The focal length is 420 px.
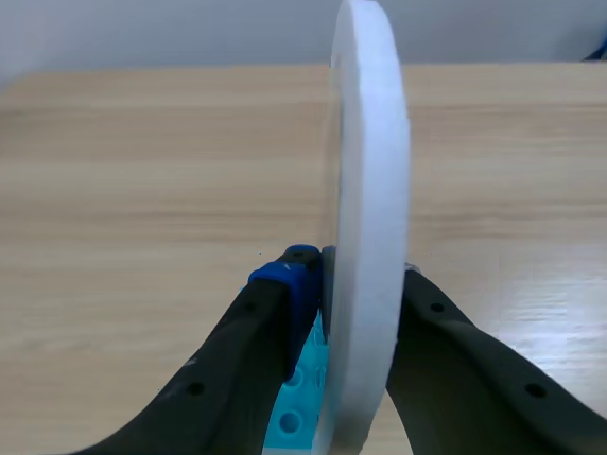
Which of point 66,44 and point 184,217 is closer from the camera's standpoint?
point 184,217

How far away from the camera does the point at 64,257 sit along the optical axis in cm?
28.2

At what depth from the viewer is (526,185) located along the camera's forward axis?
309 millimetres

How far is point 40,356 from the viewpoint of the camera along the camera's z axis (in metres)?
0.238

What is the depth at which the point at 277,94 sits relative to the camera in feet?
1.249

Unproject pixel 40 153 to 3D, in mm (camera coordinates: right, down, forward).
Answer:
(-222, -63, 349)

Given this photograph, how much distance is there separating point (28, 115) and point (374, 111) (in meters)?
0.409

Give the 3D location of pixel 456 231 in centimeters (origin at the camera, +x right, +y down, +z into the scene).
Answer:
(10.4, 0.3, 28.5)

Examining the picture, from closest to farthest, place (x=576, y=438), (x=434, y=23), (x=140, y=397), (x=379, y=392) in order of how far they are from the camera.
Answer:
1. (x=576, y=438)
2. (x=379, y=392)
3. (x=140, y=397)
4. (x=434, y=23)

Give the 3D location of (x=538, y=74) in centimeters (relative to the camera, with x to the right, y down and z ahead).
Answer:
(21.6, -14.1, 39.0)

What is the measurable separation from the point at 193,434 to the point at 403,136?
6.7cm

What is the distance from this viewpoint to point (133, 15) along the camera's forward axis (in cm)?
47.7

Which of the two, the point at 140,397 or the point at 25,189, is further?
the point at 25,189

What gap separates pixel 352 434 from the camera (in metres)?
0.098

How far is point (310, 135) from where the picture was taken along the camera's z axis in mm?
348

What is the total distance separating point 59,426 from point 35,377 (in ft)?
0.117

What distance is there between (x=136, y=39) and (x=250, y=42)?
0.137 metres

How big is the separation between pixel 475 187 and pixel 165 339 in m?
0.239

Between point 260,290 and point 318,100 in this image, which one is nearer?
point 260,290

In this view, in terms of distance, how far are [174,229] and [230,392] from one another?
22.8 centimetres

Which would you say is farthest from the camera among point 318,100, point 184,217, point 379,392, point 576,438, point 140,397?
point 318,100

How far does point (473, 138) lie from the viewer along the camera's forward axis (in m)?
0.340

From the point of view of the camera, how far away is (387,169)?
8.0 cm
